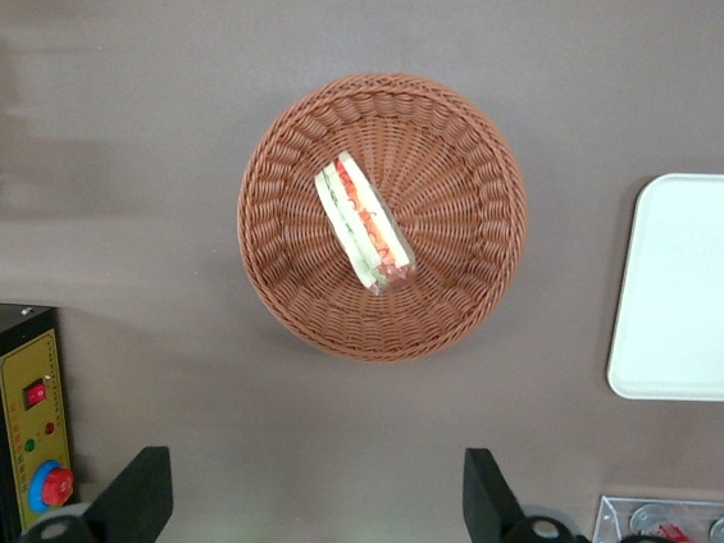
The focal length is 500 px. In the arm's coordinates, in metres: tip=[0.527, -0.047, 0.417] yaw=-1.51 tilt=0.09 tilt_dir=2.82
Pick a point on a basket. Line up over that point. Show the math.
Basket: at (436, 158)
Going straight down, the gripper lands at: (354, 273)
Gap right in the picture ≈ 0.084 m
Gap up in the picture ≈ 0.102 m
Picture right, in the arm's axes = (cos(yaw), sin(yaw)) = (cos(-1.51), sin(-1.51)) = (0.061, -0.998)
Picture up, in the arm's axes = (-sin(yaw), cos(yaw)) = (0.998, 0.061)
Move = gap right × picture right + gap up × picture up = 0.084 × (0.061, -0.998) + 0.102 × (0.998, 0.061) = (0.107, -0.078) m
Target = tip + move = (0.527, -0.047) + (0.107, -0.078) = (0.634, -0.125) m
Distance to move = √(0.107² + (-0.078)²) = 0.132 m
Lined up before the move (within 0.02 m)? 0.132 ≥ 0.02, so no
